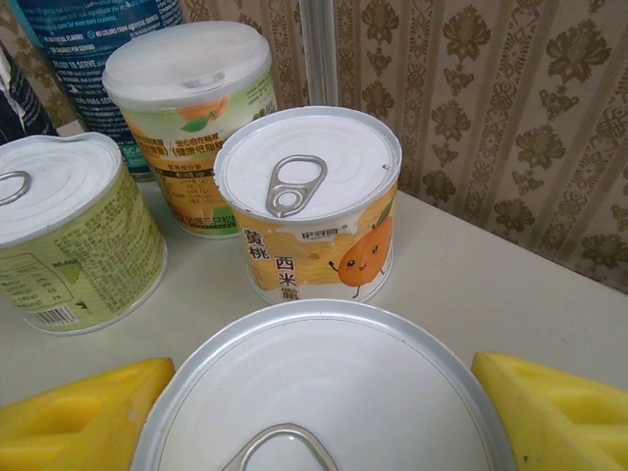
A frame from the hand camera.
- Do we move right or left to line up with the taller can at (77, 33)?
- left
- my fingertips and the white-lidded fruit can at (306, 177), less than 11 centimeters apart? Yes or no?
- yes
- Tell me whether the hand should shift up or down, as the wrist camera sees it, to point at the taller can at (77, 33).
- up
